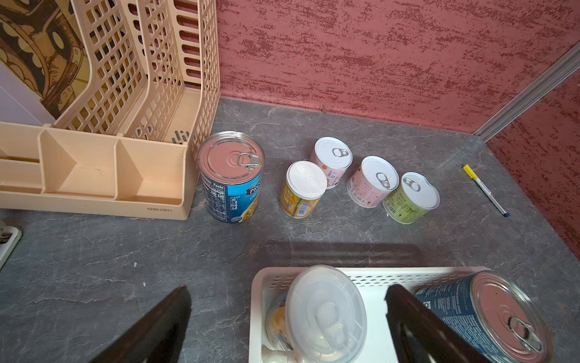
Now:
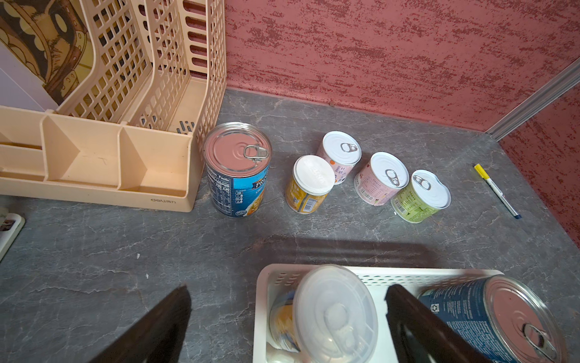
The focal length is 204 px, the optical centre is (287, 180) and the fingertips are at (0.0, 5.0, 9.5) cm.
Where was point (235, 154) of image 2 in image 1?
[229, 162]
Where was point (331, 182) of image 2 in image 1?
[324, 187]
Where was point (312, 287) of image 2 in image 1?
[303, 287]
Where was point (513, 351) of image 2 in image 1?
[499, 342]
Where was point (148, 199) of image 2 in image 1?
[144, 208]
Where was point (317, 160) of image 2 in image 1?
[310, 166]
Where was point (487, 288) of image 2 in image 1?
[474, 283]
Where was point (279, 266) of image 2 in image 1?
[273, 269]
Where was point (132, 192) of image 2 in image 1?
[129, 202]
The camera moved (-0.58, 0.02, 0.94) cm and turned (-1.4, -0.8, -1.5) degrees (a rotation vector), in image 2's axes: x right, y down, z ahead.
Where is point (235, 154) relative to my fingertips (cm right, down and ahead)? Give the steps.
Match in image 1: (229, 162)
Lens distortion: small
Corrected for the turn = (229, 162) rotated by (1.4, 0.8, 1.5) degrees = (232, 156)
Shift in x = 232 - 235 = -3 px, too small to triangulate
Estimated depth ~ 25.5 cm
Right of the camera ~ -6.6 cm
Down from the camera ~ -3.0 cm
From the fingertips = (right, down, depth) - fingertips = (-6.6, -3.0, 25.5) - (0.0, 5.0, 9.5) = (-6.6, -8.0, 16.0) cm
Between the fingers? no
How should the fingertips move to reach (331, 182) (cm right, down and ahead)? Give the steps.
Match in image 1: (324, 187)
Lens distortion: small
Corrected for the turn = (324, 187) rotated by (1.4, 0.8, 1.5) degrees = (327, 183)
Shift in x = 327 - 331 = -4 px, too small to triangulate
Estimated depth ~ 30.8 cm
Right of the camera = (x - centre x) * depth / focal length = (331 - 287) * 30.8 / 204 = 6.6 cm
Down from the camera = (y - centre y) * depth / focal length = (182 - 180) * 30.8 / 204 = 0.3 cm
From the fingertips = (right, down, depth) - fingertips = (6.6, 0.3, 30.8) - (0.0, 5.0, 9.5) = (6.6, -4.7, 21.3) cm
Between the fingers? no
